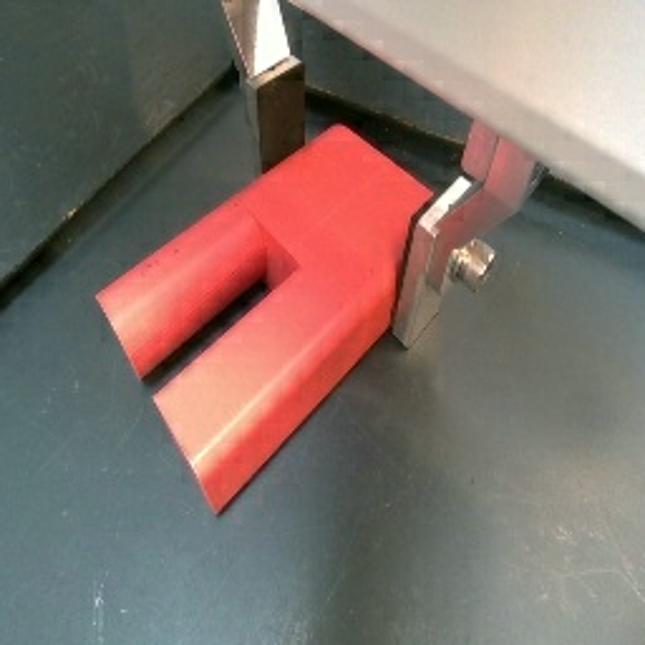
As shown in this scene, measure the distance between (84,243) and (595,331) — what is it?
0.196 m

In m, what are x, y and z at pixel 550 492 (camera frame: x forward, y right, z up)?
(0.111, 0.067, -0.036)

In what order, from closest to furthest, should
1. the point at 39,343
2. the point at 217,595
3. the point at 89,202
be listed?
the point at 217,595 → the point at 39,343 → the point at 89,202

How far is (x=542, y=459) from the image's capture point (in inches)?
4.54

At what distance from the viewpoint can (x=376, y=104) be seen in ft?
0.598

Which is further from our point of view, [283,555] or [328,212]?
[328,212]

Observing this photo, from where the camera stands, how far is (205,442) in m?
0.103

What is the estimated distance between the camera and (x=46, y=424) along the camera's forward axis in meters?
0.122

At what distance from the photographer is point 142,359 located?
130 mm

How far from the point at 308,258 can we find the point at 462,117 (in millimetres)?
91

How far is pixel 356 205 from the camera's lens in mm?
146

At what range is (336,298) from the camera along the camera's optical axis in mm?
126

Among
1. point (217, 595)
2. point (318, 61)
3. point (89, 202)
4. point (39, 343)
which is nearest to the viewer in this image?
point (217, 595)

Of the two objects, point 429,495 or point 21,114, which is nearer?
point 429,495

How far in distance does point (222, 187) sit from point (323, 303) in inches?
3.08

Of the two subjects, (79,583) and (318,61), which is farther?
(318,61)

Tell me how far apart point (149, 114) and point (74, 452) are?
0.384 ft

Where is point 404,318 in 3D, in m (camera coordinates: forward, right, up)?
(0.134, 0.030, 0.002)

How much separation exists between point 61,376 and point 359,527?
10.3 centimetres

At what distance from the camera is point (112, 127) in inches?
6.56

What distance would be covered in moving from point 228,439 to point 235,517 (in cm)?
1.7

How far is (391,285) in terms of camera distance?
0.133 meters

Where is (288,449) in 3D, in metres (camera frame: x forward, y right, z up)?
(0.118, -0.008, -0.028)
